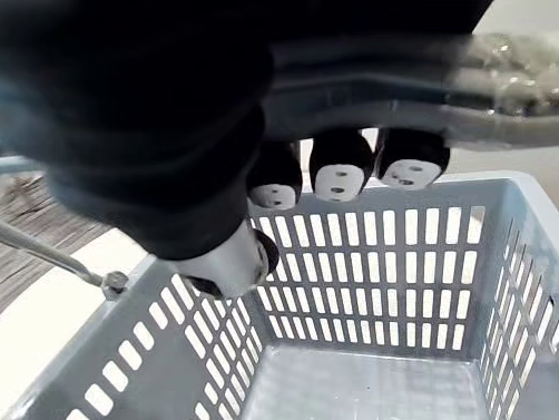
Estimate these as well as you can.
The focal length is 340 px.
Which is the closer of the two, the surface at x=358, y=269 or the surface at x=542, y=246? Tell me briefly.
The surface at x=542, y=246.

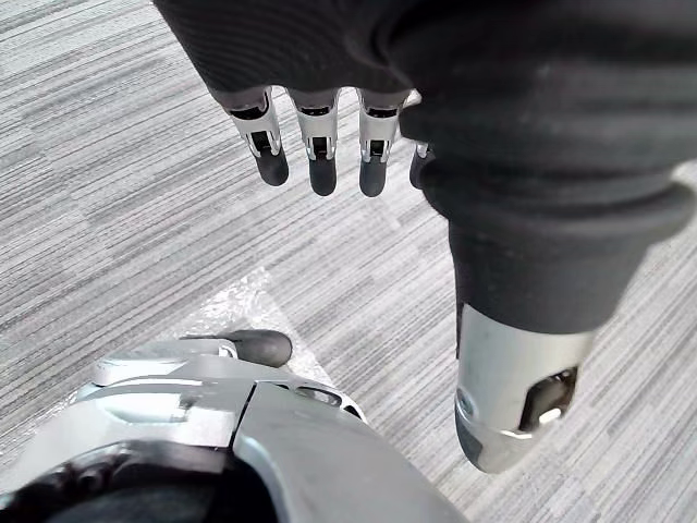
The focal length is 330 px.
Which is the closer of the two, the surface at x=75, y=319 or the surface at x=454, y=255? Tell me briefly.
The surface at x=454, y=255.

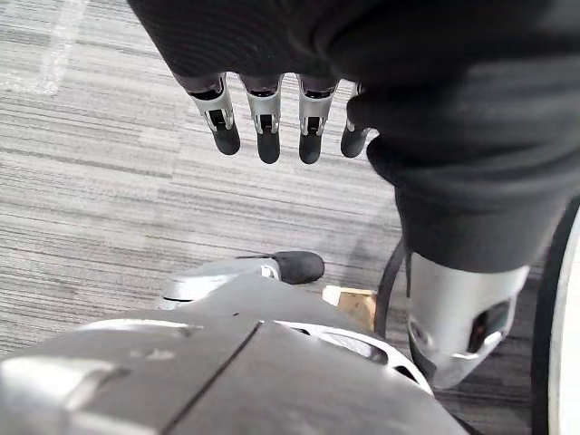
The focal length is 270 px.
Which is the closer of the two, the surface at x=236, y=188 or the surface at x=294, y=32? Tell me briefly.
The surface at x=294, y=32.

